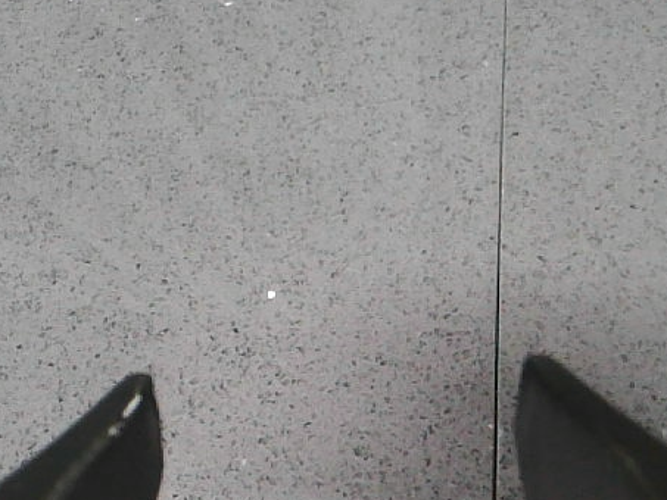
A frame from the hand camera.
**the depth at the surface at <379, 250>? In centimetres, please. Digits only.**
34.6

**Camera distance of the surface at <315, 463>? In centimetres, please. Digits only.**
31.5

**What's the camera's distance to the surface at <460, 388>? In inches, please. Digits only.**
12.6

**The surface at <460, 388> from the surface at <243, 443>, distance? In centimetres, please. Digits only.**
9.7

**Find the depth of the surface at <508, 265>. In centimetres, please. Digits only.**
33.6

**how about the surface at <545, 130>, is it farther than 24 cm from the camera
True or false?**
True.

